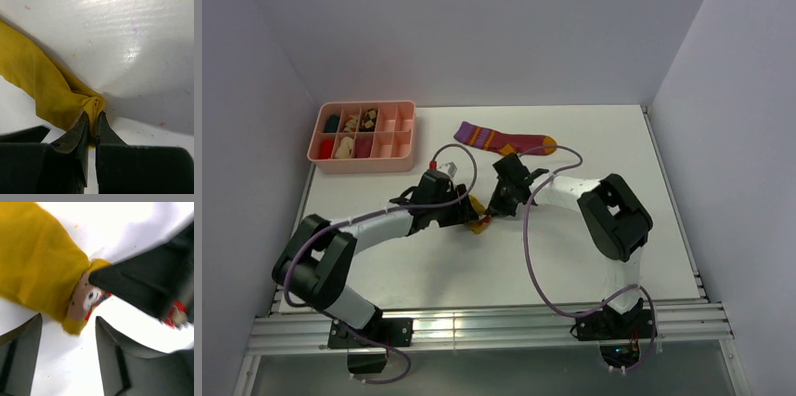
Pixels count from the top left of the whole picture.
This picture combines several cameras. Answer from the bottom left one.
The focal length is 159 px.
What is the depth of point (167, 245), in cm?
12.8
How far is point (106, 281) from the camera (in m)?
0.163
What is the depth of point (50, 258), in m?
0.149
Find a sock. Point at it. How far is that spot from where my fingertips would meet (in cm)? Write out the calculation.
Where the fingertips would meet: at (68, 318), depth: about 14.9 cm
Sock: at (15, 262), depth: about 14.2 cm
Ahead = object depth - fingertip depth = 14.2 - 14.9 = -0.7 cm
Right of the fingertips: about -4.8 cm
Down from the fingertips: about -5.1 cm
Total distance = sqrt(ahead^2 + right^2 + down^2) = sqrt((-0.7)^2 + (-4.8)^2 + (-5.1)^2) = 7.0 cm
